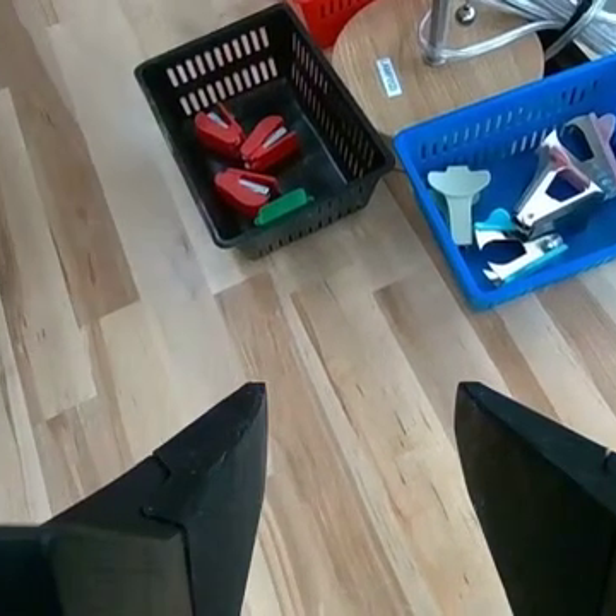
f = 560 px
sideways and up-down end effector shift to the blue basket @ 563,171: Right: 14 centimeters and up: 1 centimeter.
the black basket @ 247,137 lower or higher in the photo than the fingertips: Higher.
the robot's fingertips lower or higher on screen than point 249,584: Higher.
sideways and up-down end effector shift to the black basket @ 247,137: Left: 6 centimeters and up: 3 centimeters.
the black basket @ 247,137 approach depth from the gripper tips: 31 centimeters.
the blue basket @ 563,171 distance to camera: 34 centimeters.
